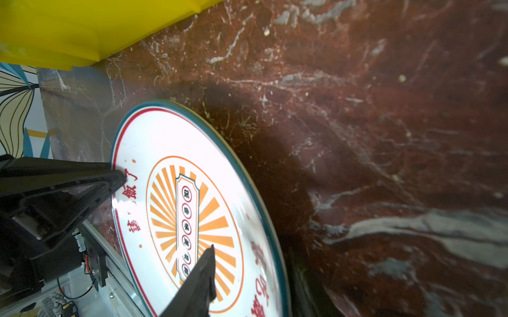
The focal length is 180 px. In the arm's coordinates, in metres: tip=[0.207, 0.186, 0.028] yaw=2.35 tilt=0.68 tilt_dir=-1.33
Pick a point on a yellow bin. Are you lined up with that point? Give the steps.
Yellow bin: at (59, 34)
Going straight down, the gripper lands at: (255, 249)
Error right in the picture ~ -0.149 m
Error up in the picture ~ 0.129 m
Picture right, in the arm's axes = (cos(yaw), sin(yaw)) = (cos(2.35), sin(2.35)) = (-0.703, 0.711)
Picture up, in the arm's axes = (-sin(yaw), cos(yaw)) = (-0.711, -0.703)
Move = error right * picture right + error up * picture up = -0.149 * (-0.703, 0.711) + 0.129 * (-0.711, -0.703) = (0.013, -0.197) m
Goal = tip + move = (0.207, 0.186) + (0.013, -0.197) = (0.220, -0.011) m
Distance to move = sqrt(0.013**2 + (-0.197)**2) = 0.197 m
Lined up (within 0.02 m)? 0.197 >= 0.02, so no
